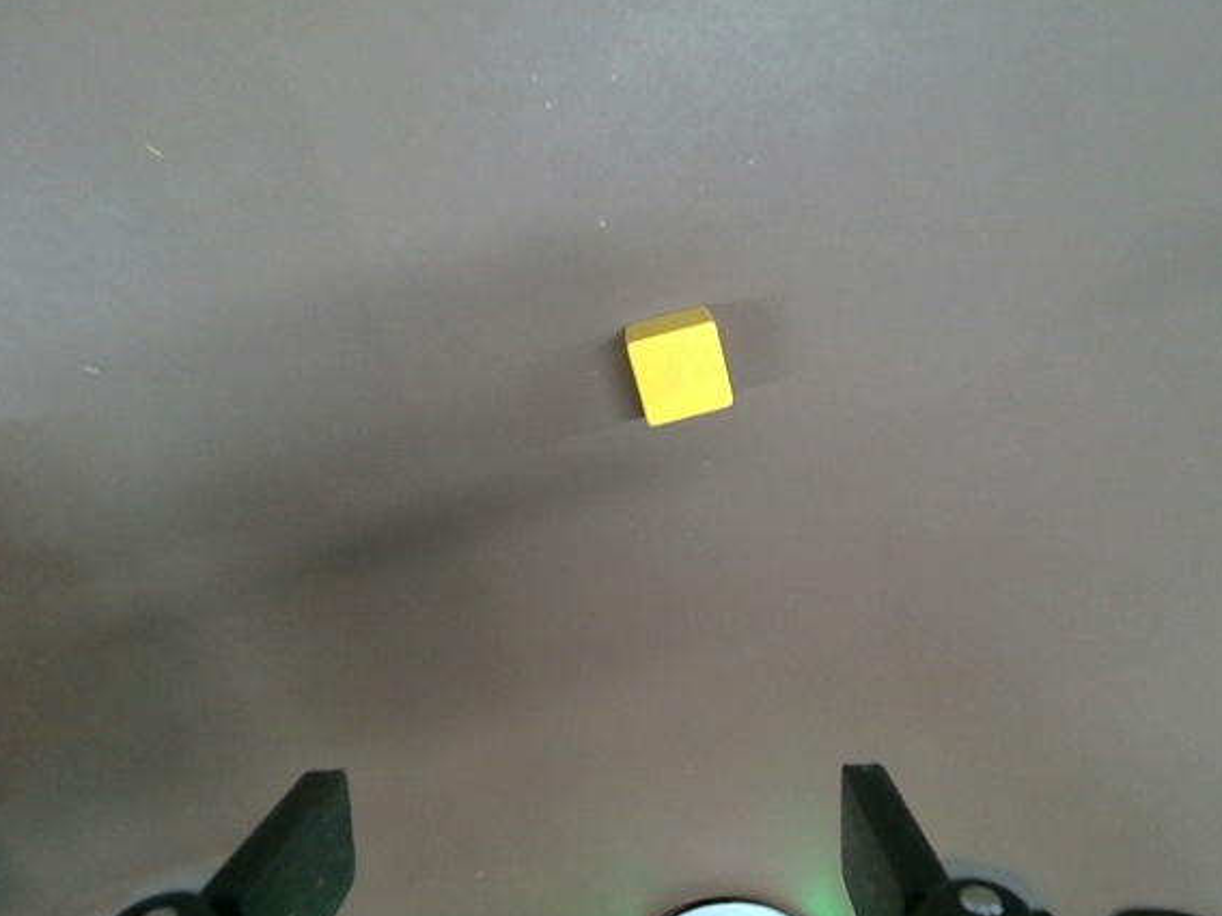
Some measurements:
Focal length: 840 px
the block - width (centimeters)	5.2
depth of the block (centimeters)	46.8
